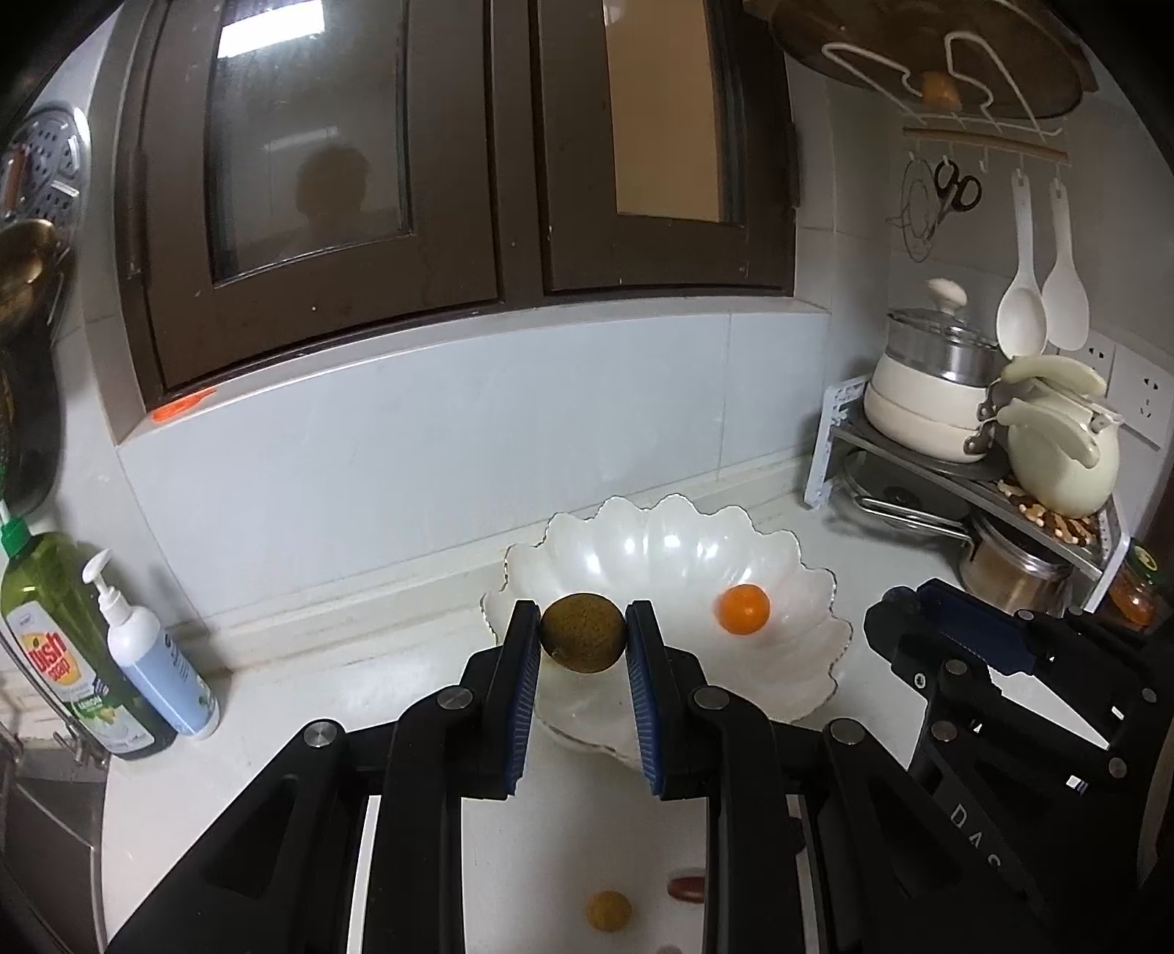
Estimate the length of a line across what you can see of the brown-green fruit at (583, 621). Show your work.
Real size ≈ 2.3 cm
Opposite edges: (583, 592), (583, 674)
Size in the image = 674 - 592 = 82 px
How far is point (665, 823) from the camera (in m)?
0.24
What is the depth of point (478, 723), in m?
0.08
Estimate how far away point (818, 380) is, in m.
0.53
